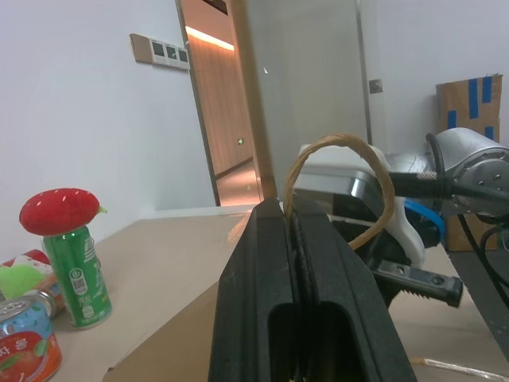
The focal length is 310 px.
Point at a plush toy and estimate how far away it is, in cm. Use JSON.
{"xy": [57, 211], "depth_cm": 39.2}
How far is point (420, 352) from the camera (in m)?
0.291
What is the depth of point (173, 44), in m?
1.197
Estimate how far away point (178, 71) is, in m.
1.212
